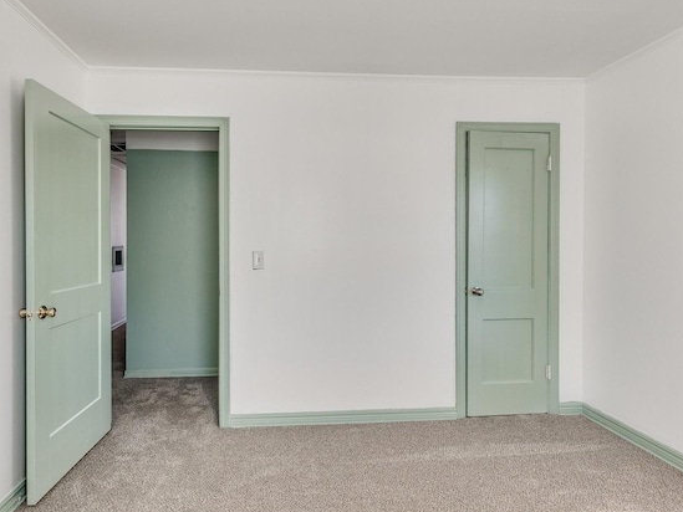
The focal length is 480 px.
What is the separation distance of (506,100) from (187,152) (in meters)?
2.84

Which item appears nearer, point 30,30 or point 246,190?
point 30,30

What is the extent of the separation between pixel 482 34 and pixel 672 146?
123cm

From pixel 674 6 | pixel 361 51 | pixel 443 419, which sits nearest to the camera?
pixel 674 6

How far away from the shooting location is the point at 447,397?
11.2ft

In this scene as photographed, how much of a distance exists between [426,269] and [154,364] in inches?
110

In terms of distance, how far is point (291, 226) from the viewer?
10.7 ft

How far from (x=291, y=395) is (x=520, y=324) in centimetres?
169

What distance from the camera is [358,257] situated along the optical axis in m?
3.30

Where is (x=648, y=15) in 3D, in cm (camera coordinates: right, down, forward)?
(155, -122, 240)

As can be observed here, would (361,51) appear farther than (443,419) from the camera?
No

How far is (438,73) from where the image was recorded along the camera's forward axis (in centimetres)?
323

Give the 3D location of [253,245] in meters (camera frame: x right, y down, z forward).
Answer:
(-0.60, -0.07, 3.22)

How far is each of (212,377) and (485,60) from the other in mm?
3512

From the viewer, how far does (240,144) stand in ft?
10.4

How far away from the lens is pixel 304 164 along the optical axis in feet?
10.6

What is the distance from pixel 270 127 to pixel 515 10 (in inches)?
64.1

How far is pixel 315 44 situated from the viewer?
2733mm

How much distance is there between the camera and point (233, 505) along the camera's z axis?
7.59 ft

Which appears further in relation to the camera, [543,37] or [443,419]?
[443,419]

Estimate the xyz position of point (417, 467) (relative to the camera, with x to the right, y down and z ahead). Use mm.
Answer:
(417, 1165, 2681)

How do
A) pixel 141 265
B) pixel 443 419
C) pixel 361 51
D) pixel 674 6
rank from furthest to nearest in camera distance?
pixel 141 265
pixel 443 419
pixel 361 51
pixel 674 6

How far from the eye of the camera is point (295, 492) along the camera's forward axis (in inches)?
95.5
